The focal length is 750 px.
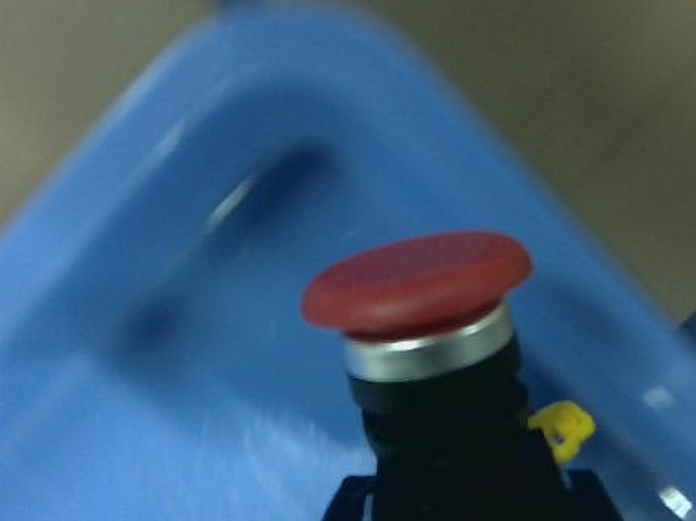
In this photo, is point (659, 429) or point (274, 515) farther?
point (274, 515)

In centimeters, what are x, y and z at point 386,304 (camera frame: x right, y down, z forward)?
(0.6, 0.8, 12.7)

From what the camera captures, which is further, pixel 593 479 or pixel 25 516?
pixel 25 516

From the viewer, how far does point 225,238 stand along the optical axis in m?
0.189

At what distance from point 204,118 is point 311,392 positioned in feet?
0.250

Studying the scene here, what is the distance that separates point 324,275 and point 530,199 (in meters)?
0.051

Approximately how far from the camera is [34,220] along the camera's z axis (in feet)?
0.547

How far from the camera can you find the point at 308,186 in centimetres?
18.6

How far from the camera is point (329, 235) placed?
7.42 inches

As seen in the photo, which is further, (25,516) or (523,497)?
(25,516)

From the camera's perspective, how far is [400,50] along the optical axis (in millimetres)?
185

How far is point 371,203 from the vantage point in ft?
0.614

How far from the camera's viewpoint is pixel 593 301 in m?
0.164

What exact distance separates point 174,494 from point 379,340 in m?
0.097

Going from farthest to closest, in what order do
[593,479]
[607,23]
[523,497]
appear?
[607,23], [593,479], [523,497]

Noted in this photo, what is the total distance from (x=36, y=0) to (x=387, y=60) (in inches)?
3.52

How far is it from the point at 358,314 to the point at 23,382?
0.323 feet

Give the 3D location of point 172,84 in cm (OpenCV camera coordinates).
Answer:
(-3.7, -3.7, 16.1)

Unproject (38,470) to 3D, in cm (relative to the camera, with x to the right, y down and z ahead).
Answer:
(-7.9, 5.3, 19.9)

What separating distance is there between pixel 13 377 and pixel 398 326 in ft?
0.336

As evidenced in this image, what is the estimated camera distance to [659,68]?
0.184m

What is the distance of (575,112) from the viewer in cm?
18.6

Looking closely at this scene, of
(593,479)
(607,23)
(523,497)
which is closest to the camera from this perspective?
(523,497)
